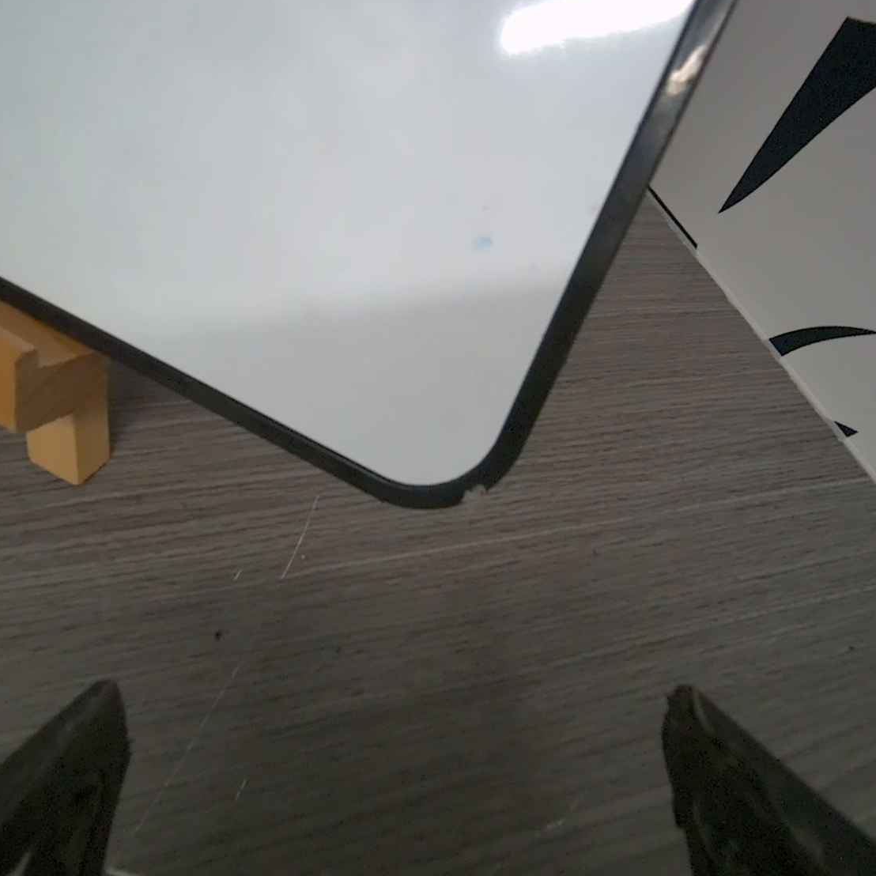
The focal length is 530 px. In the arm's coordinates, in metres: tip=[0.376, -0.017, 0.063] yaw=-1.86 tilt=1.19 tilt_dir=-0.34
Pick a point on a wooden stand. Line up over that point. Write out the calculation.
Wooden stand: pixel (20, 373)
Where the gripper would land: (396, 767)
Offset right in the image ≈ -0.097 m
Offset up in the image ≈ 0.063 m
Image right, in the arm's axes = (cos(yaw), sin(yaw)) = (cos(-1.86), sin(-1.86)) = (-0.285, -0.958)
Image up, in the arm's axes = (-sin(yaw), cos(yaw)) = (0.958, -0.285)
Move = offset right × image right + offset up × image up = -0.097 × (-0.285, -0.958) + 0.063 × (0.958, -0.285) = (0.088, 0.075) m
Target = tip + move = (0.376, -0.017) + (0.088, 0.075) = (0.464, 0.058) m
Distance to move = √(0.088² + 0.075²) = 0.116 m
Lined up before moving (within 0.02 m)? 0.116 ≥ 0.02, so no
